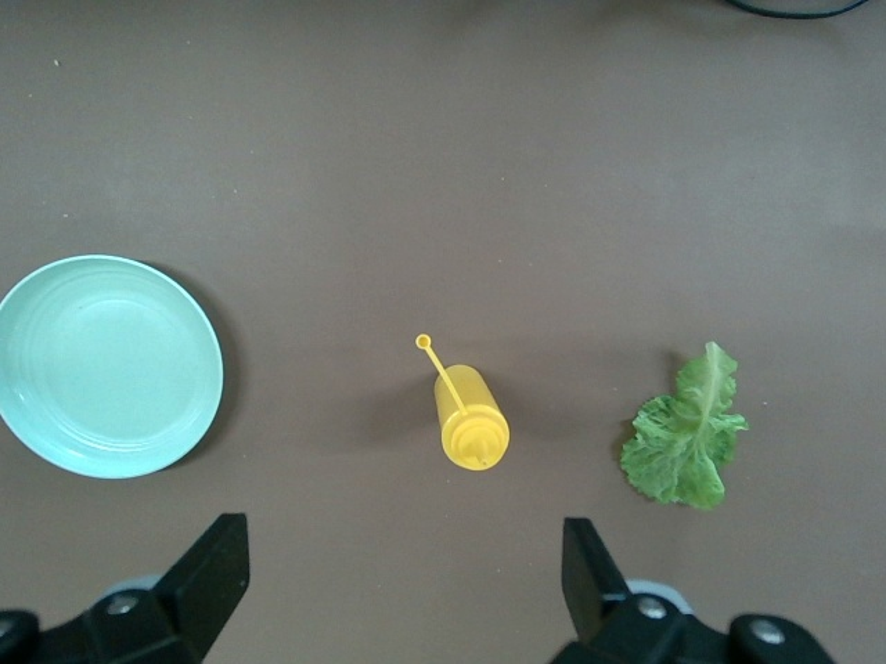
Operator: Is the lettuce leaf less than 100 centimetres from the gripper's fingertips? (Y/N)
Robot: Y
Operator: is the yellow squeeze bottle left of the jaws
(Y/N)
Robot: N
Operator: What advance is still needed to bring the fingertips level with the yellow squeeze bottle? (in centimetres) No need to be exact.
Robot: 20 centimetres
